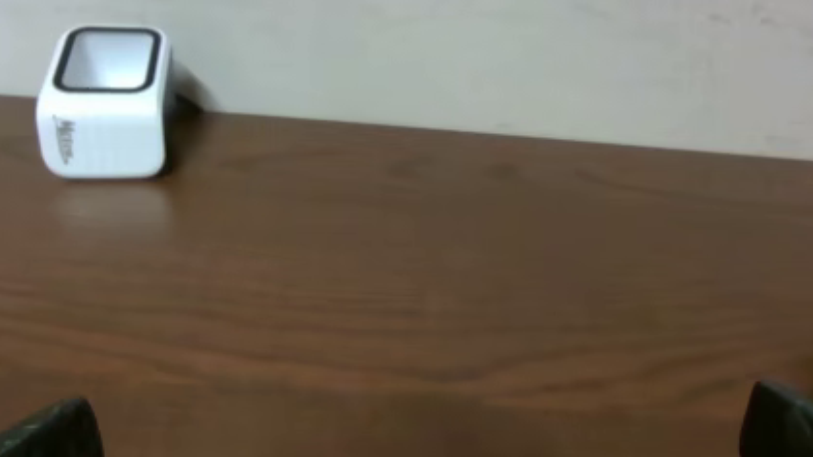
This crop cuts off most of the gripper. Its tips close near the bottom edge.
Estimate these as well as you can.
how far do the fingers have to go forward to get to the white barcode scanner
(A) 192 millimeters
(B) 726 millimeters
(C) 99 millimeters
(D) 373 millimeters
D

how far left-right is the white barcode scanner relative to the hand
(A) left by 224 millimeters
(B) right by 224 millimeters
A

